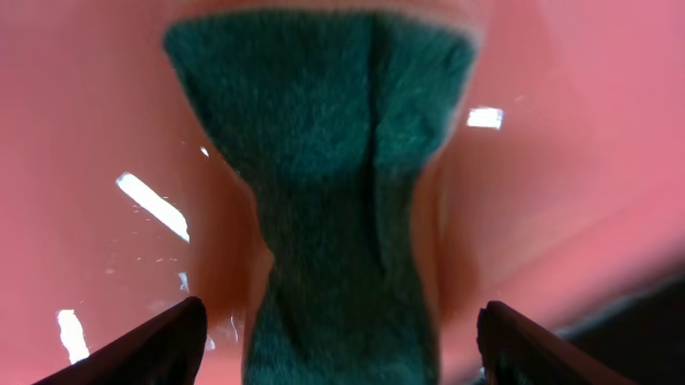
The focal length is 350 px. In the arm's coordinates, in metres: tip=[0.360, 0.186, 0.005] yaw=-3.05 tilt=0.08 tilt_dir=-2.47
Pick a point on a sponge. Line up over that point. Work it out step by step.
Sponge: pixel (324, 89)
Going straight down, the gripper lands at: (339, 305)
Gap right in the image ≈ -0.003 m
Gap up in the image ≈ 0.061 m
Image right, in the arm's axes = (cos(yaw), sin(yaw)) = (cos(-3.05), sin(-3.05)) = (-0.996, -0.091)
Image up, in the arm's axes = (-sin(yaw), cos(yaw)) = (0.091, -0.996)
Move = gap right × image right + gap up × image up = -0.003 × (-0.996, -0.091) + 0.061 × (0.091, -0.996) = (0.009, -0.060) m
Goal = tip + move = (0.360, 0.186) + (0.009, -0.060) = (0.369, 0.126) m
Length of the move = √(0.009² + (-0.060)²) = 0.061 m
Lined up before moving (within 0.02 m)? 0.061 ≥ 0.02, so no
